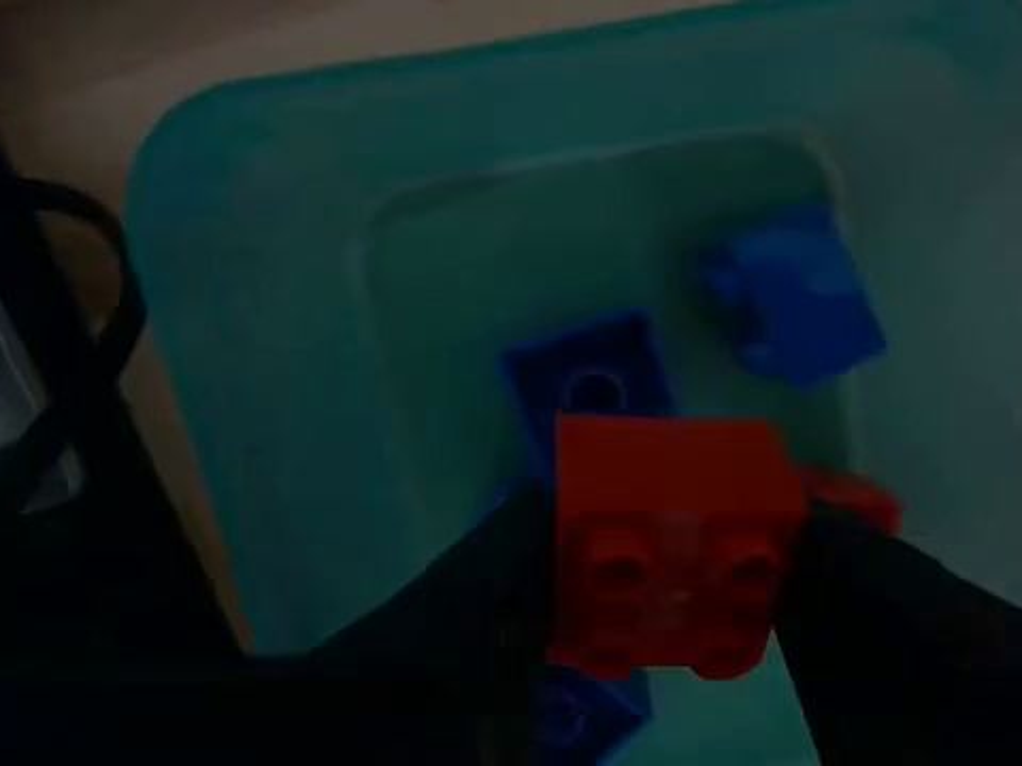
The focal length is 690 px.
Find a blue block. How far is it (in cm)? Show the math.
Pixel: (588, 371)
Edges: (523, 414), (660, 361)
Size in the image = √((660 - 523)² + (414 - 361)²) = 147 px
Physical size ≈ 2.9 cm
Distance = focal length × physical size / size in the image = 690 × 2.9 / 147 = 13.6 cm
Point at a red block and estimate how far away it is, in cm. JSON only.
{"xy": [684, 503], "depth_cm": 8.4}
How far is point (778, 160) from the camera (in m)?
0.156
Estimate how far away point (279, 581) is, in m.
0.176
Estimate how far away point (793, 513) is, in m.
0.086
